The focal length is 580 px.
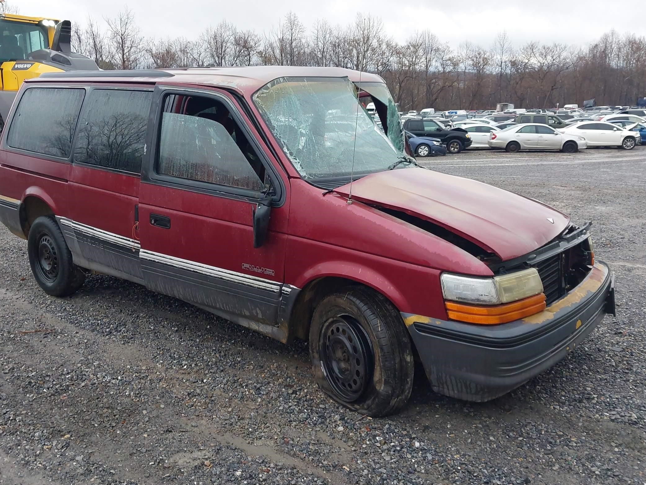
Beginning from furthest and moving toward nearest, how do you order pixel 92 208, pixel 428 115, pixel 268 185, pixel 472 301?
pixel 428 115 → pixel 92 208 → pixel 268 185 → pixel 472 301

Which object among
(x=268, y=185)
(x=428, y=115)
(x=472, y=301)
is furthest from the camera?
(x=428, y=115)

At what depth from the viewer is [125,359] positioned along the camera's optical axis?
436 centimetres

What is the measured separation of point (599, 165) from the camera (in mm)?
20527

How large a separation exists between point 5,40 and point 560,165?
1731cm

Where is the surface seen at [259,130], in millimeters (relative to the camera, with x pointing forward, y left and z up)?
(3823, 417, 740)

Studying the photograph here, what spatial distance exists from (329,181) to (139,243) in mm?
1726

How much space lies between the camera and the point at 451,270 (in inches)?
124

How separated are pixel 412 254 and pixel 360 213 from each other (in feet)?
1.39

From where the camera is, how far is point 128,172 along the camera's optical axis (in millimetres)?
4551

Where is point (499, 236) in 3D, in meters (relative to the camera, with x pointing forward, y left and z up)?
(3.41, -1.02, 0.03)

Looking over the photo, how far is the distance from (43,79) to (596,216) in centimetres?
886

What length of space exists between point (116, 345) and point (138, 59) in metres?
32.0

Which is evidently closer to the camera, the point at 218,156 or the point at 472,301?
the point at 472,301

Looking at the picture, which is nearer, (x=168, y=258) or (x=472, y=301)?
(x=472, y=301)

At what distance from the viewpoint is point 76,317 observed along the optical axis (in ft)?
16.9

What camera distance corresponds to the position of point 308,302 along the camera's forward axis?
3831 mm

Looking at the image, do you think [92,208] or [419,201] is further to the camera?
[92,208]

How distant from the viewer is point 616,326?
5027 mm

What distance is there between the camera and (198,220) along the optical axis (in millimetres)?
4103

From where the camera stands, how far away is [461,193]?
3994 mm

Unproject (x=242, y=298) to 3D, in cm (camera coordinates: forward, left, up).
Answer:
(402, 56, -39)

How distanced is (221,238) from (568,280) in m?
2.39
